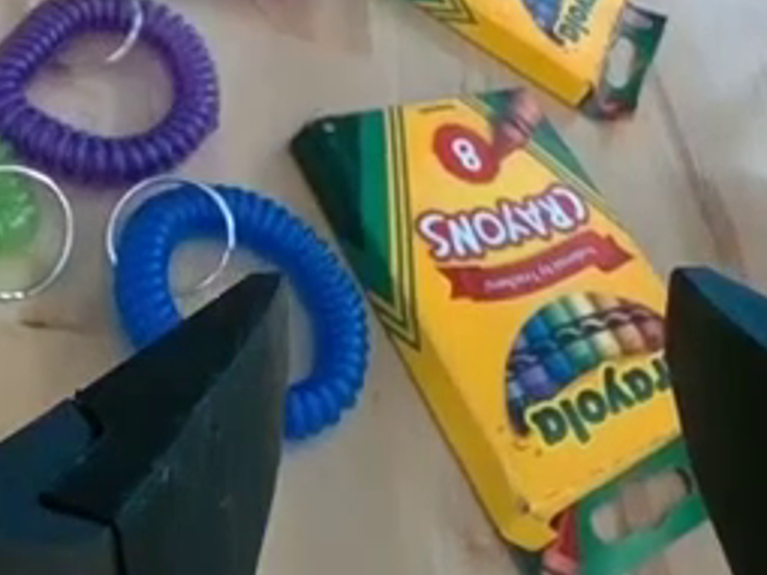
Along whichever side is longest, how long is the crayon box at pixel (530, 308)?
11.3 cm
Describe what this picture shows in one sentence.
Two dark gripper fingers reach over a light wooden surface holding yellow and green Crayola crayon boxes and purple, blue and green coiled bands with metal rings.
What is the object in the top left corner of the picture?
A purple coiled wristband with a metal ring
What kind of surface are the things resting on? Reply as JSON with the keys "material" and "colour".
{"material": "wood or wood-look", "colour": "light tan"}
